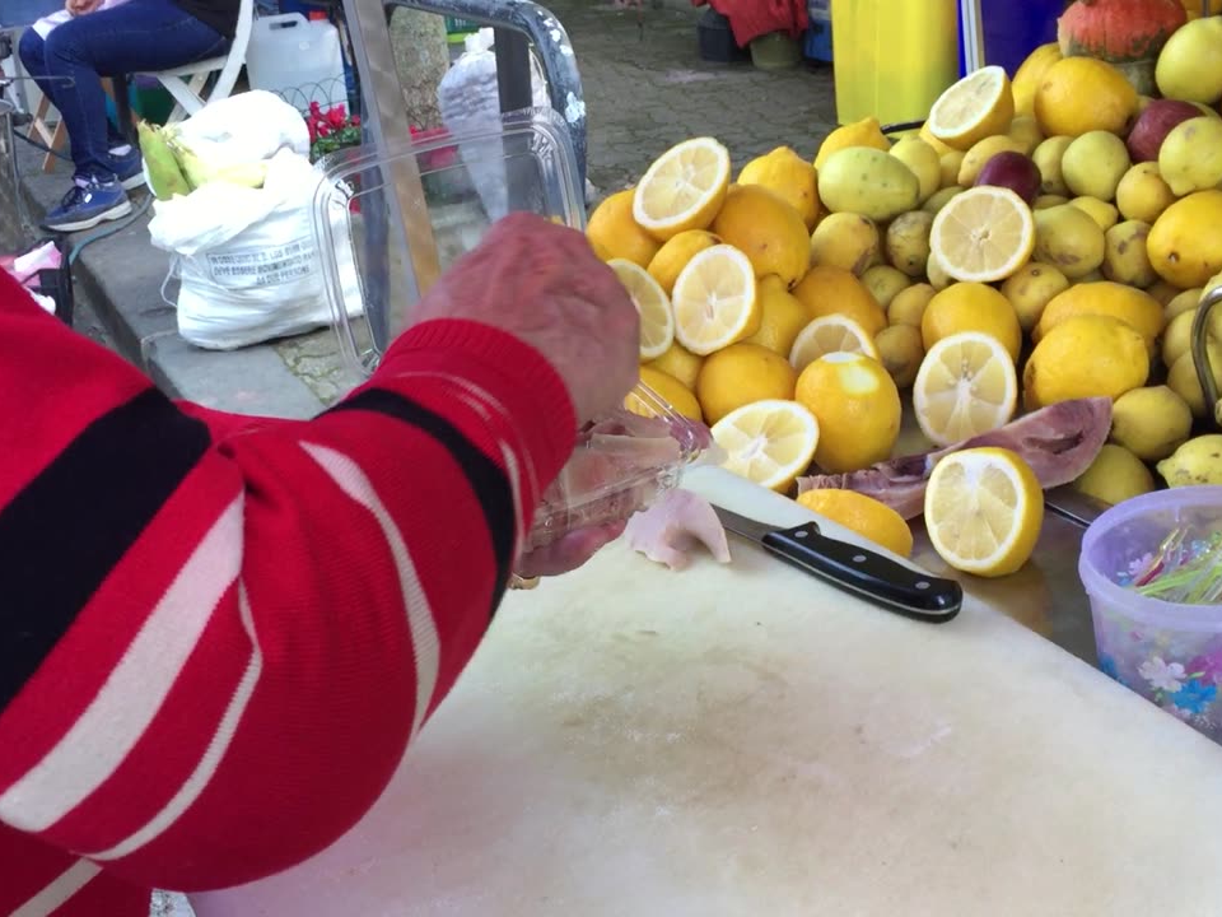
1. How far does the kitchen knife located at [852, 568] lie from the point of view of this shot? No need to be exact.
About 106 cm
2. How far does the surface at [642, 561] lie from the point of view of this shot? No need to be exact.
About 111 cm
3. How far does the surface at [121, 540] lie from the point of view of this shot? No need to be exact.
About 69 cm
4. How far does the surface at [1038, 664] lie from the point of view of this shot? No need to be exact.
About 100 cm
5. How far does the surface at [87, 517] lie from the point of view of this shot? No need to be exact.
About 69 cm
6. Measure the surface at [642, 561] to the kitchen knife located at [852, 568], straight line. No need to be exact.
About 13 cm
